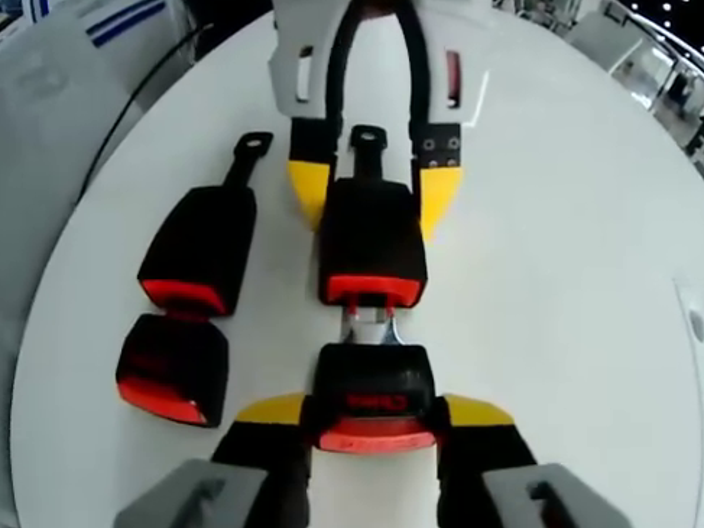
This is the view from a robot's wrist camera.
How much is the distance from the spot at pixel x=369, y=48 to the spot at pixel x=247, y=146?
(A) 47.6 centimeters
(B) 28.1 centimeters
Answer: (B) 28.1 centimeters
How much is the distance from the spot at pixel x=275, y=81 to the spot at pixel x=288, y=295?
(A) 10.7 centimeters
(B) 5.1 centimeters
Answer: (A) 10.7 centimeters
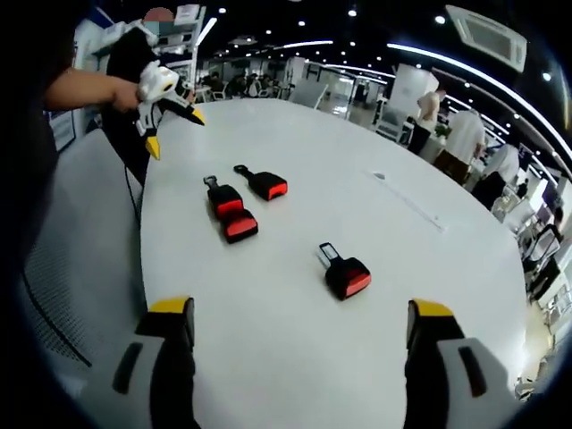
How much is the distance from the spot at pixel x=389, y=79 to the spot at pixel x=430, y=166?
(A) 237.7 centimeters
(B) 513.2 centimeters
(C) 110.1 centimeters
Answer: (B) 513.2 centimeters
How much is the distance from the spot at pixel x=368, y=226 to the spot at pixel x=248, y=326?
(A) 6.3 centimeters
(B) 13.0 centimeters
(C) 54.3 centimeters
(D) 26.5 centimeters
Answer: (D) 26.5 centimeters
